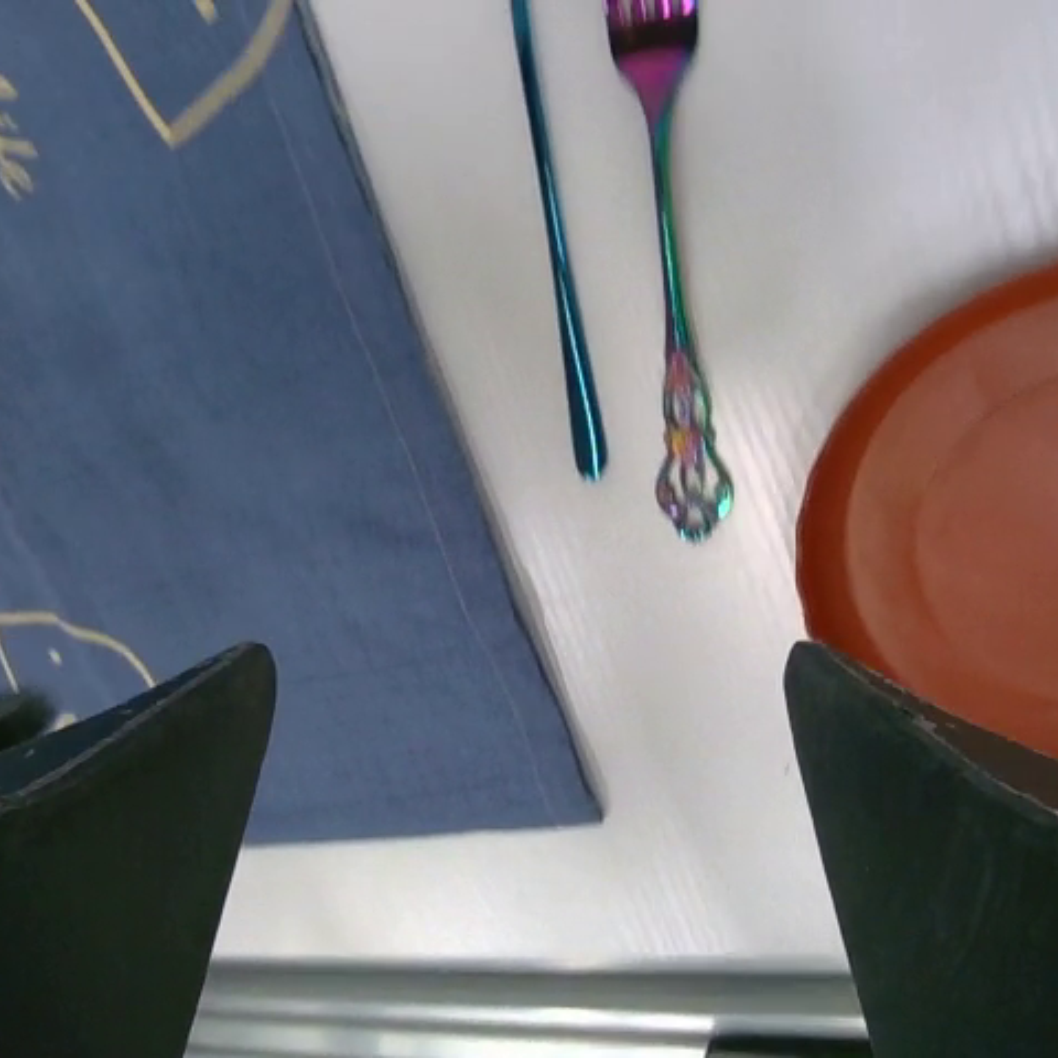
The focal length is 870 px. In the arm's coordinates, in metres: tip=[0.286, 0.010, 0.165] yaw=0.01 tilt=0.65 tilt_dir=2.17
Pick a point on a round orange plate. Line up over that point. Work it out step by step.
Round orange plate: at (1026, 523)
Spot straight below the gripper: (714, 452)
Error right in the image: about 0.094 m
Error up in the image: about -0.011 m
Image right, in the arm's axes = (cos(yaw), sin(yaw)) = (cos(0.01), sin(0.01)) = (1.000, 0.010)
Image up, in the arm's axes = (-sin(yaw), cos(yaw)) = (-0.010, 1.000)
Move = error right * image right + error up * image up = 0.094 * (1.000, 0.010) + (-0.011) * (-0.010, 1.000) = (0.094, -0.010) m
Goal = tip + move = (0.286, 0.010) + (0.094, -0.010) = (0.380, 0.000) m
Distance to move = sqrt(0.094^2 + (-0.010)^2) = 0.095 m
Lined up before the move (within 0.02 m)? 0.095 >= 0.02, so no
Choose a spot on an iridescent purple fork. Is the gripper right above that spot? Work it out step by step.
Iridescent purple fork: at (660, 42)
Spot straight below the gripper: (714, 452)
Error right in the image: about -0.023 m
Error up in the image: about 0.119 m
Image right, in the arm's axes = (cos(yaw), sin(yaw)) = (cos(0.01), sin(0.01)) = (1.000, 0.010)
Image up, in the arm's axes = (-sin(yaw), cos(yaw)) = (-0.010, 1.000)
Move = error right * image right + error up * image up = -0.023 * (1.000, 0.010) + 0.119 * (-0.010, 1.000) = (-0.024, 0.119) m
Goal = tip + move = (0.286, 0.010) + (-0.024, 0.119) = (0.262, 0.129) m
Distance to move = sqrt((-0.024)^2 + 0.119^2) = 0.121 m
Lined up (within 0.02 m)? 0.121 >= 0.02, so no
